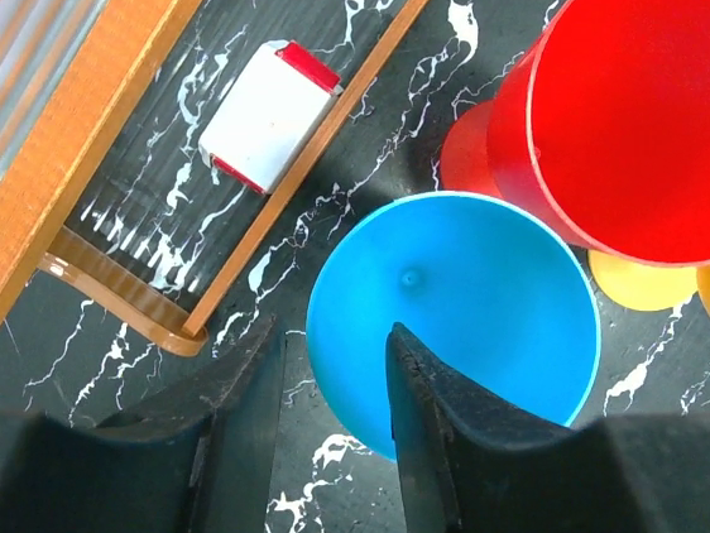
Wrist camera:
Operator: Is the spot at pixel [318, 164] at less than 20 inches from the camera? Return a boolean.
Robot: True
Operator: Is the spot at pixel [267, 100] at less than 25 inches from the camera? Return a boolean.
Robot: True
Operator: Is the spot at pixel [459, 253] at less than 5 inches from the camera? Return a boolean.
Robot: False
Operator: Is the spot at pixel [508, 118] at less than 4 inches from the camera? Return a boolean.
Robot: False
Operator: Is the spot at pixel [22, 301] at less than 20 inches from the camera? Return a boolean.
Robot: True
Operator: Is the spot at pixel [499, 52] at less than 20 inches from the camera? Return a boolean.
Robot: True
